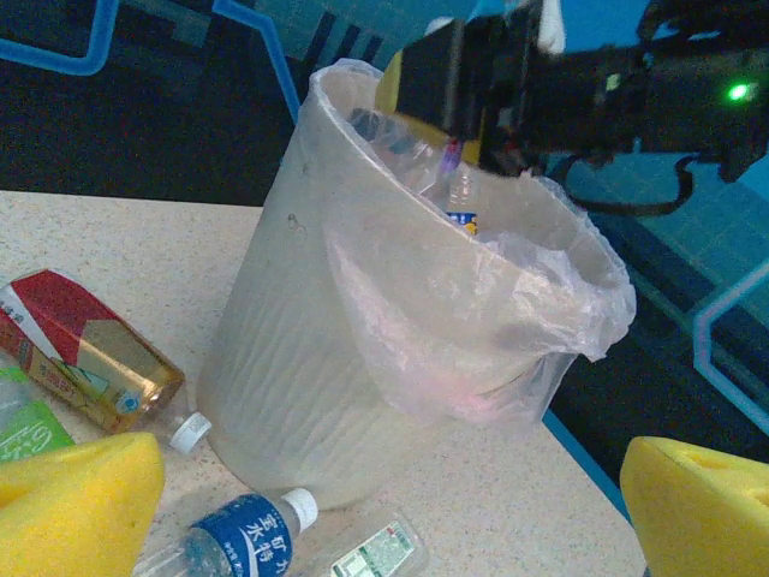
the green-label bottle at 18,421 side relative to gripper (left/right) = left
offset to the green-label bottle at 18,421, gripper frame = left by 231 mm, down by 131 mm, forward by 147 mm
